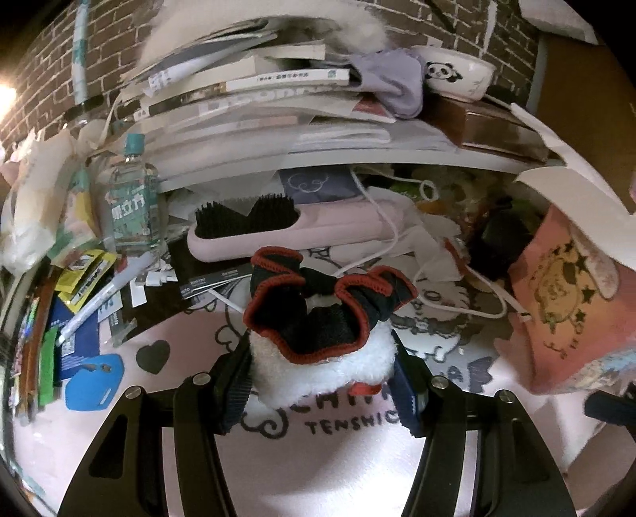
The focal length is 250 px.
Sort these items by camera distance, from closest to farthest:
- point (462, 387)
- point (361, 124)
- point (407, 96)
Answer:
1. point (462, 387)
2. point (361, 124)
3. point (407, 96)

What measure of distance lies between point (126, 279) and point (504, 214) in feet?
1.25

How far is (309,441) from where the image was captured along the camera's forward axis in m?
0.11

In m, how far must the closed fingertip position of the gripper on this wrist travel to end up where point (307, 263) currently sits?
0.08

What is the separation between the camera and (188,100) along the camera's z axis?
0.19 m

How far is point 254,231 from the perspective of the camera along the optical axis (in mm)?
180

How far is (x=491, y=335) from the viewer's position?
16.5 centimetres

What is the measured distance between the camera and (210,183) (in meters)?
0.18

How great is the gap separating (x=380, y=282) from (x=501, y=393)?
6.8cm

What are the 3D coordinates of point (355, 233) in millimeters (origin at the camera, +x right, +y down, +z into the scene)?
(32, -31, 202)

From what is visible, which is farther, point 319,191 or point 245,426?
point 319,191

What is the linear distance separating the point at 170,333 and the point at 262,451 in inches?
4.02

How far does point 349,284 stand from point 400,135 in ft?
0.60

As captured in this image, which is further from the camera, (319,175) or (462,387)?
(319,175)

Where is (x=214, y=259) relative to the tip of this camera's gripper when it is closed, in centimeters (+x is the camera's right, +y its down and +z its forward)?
(-8.2, -4.4, 5.1)

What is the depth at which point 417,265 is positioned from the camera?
0.21 metres

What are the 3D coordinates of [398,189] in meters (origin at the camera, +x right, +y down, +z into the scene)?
(0.097, -0.097, 0.271)

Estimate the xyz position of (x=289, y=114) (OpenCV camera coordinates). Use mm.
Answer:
(-26, -142, 189)

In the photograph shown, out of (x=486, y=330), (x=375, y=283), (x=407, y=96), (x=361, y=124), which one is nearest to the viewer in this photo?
(x=375, y=283)

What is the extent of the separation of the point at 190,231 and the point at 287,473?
187 mm

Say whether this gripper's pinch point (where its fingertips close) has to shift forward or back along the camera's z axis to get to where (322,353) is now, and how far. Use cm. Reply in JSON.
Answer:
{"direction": "back", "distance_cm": 4.4}

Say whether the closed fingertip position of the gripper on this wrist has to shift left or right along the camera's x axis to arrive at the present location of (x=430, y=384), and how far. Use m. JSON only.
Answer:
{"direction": "right", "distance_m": 0.041}

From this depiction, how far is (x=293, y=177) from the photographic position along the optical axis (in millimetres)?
235

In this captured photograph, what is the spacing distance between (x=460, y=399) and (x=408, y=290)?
54 mm

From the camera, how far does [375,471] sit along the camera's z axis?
4.02 inches

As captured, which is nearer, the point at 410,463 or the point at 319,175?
the point at 410,463

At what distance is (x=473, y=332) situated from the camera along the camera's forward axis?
6.59 inches
